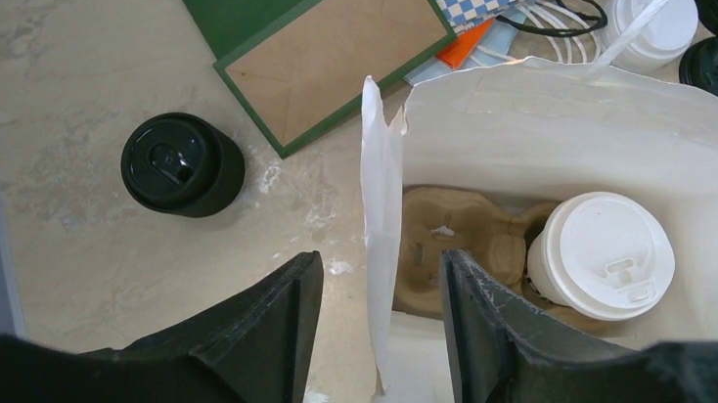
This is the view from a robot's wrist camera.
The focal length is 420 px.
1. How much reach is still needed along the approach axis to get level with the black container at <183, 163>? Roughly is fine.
17 cm from the fingertips.
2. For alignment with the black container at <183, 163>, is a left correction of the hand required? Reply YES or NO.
YES.
